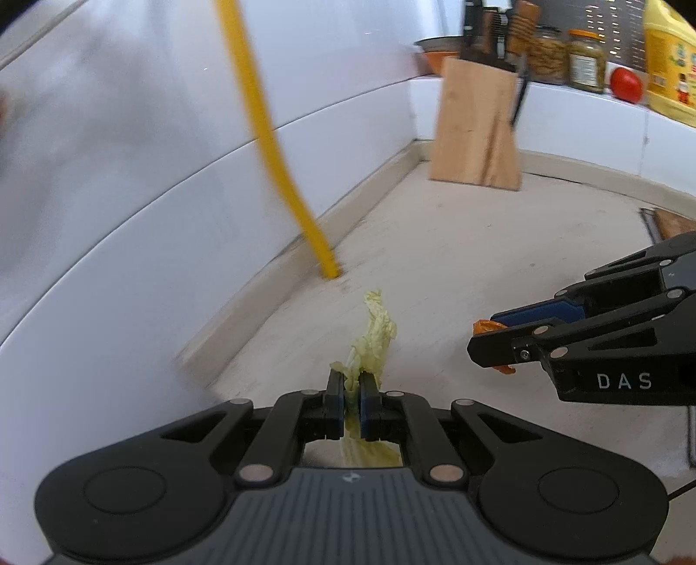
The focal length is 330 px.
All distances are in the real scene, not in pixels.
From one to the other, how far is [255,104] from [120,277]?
0.197m

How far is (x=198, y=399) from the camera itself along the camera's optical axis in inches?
11.93

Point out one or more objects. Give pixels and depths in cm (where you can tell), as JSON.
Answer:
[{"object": "white tiled wall", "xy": [131, 196], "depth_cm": 20.1}, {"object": "limp pale-green cabbage leaf", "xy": [372, 335], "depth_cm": 17.1}, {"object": "yellow pipe", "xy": [279, 174], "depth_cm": 30.8}, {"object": "orange scrap", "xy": [485, 327]}, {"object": "tomato", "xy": [627, 85]}, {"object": "wooden knife block", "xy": [476, 126], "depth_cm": 41.9}]

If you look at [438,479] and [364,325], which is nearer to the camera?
[438,479]

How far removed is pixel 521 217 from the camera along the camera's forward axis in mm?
403

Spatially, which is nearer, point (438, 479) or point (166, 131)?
point (438, 479)

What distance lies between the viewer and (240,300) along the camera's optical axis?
1.039ft

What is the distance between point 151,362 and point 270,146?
0.233m

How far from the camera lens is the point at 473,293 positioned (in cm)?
31.9

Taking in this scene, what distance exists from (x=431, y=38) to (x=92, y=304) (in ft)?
2.003

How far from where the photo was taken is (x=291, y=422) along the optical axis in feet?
0.269

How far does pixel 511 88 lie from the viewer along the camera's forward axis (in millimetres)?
348

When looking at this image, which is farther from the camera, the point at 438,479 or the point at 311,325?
the point at 311,325

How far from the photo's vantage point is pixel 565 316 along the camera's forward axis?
155mm

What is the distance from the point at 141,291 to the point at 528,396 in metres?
0.325

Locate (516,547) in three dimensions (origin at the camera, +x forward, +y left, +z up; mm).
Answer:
(37, -28, -41)

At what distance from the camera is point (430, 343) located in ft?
0.935

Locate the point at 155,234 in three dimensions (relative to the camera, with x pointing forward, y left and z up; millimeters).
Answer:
(230, 159, 55)
